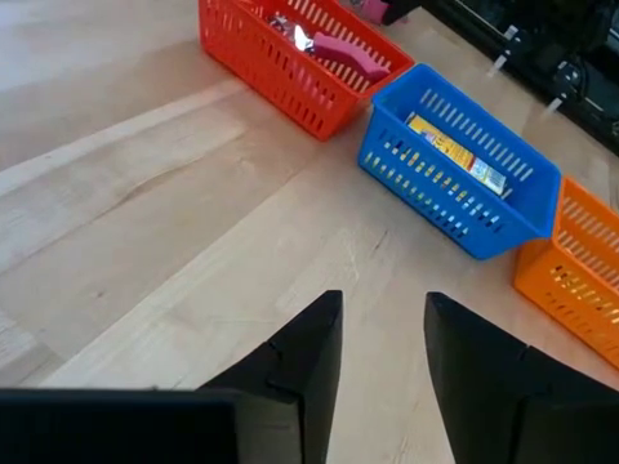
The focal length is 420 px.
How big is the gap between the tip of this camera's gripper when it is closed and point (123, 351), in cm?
12.9

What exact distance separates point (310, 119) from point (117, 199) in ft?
0.500

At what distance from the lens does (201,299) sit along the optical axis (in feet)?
0.698

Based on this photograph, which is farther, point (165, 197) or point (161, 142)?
point (161, 142)

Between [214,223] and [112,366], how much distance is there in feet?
0.305

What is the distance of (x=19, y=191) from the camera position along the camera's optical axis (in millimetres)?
211

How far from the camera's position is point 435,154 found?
278 mm

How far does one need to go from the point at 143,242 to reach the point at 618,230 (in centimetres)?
37.3

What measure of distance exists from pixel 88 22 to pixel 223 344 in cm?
25.3

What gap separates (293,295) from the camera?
9.25 inches

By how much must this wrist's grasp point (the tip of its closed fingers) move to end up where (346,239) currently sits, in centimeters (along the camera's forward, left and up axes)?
(17.0, -0.6, 1.5)

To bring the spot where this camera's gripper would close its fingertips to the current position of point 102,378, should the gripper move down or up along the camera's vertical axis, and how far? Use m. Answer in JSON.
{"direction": "down", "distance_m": 0.040}

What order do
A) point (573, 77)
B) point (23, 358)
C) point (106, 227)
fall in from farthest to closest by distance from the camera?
point (573, 77)
point (106, 227)
point (23, 358)

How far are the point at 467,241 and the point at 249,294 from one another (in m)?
0.176

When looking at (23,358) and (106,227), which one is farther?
(106,227)

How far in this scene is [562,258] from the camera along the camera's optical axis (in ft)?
0.886

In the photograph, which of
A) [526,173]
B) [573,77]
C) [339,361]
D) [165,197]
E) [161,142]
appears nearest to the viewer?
[339,361]

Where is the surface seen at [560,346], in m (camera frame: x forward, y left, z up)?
(0.299, -0.190, -0.086)

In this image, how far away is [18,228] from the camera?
0.656ft

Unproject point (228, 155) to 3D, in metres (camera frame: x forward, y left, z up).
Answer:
(0.282, 0.053, 0.051)

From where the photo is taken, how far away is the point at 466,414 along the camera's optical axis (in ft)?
0.248

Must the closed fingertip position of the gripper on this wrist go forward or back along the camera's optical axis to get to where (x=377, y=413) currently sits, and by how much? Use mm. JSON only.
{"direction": "forward", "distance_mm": 103}

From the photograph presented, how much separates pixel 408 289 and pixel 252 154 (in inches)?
5.51

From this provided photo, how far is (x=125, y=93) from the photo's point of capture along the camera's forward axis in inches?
10.95

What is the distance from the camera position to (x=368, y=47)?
36.9 cm

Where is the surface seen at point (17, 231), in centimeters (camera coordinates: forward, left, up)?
(19.9, 13.2, 0.0)

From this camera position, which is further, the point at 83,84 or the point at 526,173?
the point at 526,173
